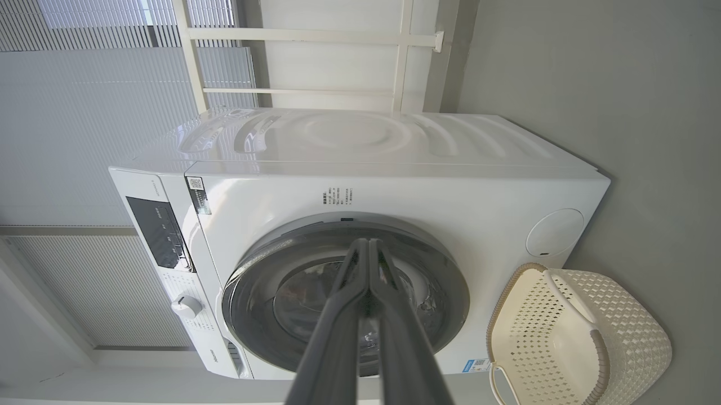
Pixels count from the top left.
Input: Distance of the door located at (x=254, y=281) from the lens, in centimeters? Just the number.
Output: 44.7
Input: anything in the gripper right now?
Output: No, the gripper doesn't appear to be holding anything.
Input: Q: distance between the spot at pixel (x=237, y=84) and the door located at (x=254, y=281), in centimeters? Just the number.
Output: 90.5
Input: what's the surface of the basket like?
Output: It's covered in a regular pattern of small holes.
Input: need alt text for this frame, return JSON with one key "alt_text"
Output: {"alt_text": "Sideways view of a white front-loading washing machine with a laundry basket beside it and gripper fingers in the foreground"}
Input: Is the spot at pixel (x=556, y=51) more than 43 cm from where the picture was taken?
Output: yes
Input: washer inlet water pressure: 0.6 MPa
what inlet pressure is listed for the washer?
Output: The washer's inlet water pressure is listed as 0.6 MPa.
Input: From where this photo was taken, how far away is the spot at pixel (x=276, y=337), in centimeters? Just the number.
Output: 55.6
